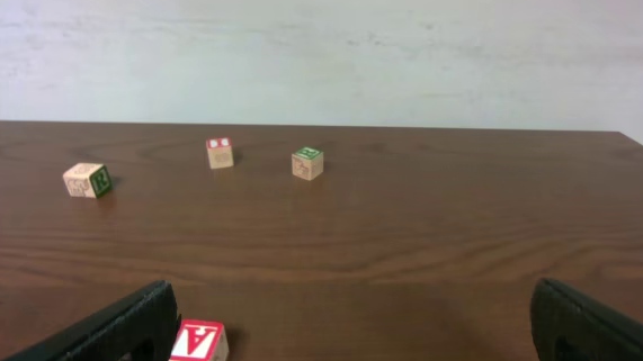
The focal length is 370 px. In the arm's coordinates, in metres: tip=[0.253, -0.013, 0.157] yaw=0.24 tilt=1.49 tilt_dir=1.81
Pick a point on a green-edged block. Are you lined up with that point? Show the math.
Green-edged block: pixel (307, 153)
Where the gripper would land if lowered vertically: below the picture
Offset right in the picture ≈ -0.050 m
Offset up in the picture ≈ 0.355 m
Picture right, in the arm's axes = (cos(yaw), sin(yaw)) = (cos(0.24), sin(0.24)) = (0.971, 0.238)
Picture up, in the arm's axes = (-sin(yaw), cos(yaw)) = (-0.238, 0.971)
Move = offset right * picture right + offset up * picture up = -0.050 * (0.971, 0.238) + 0.355 * (-0.238, 0.971) = (-0.133, 0.333) m
New position = tip + move = (0.253, -0.013) + (-0.133, 0.333) = (0.120, 0.320) m
Length of the move = sqrt((-0.133)^2 + 0.333^2) = 0.359 m
Lined up (within 0.02 m)? 0.359 >= 0.02, so no
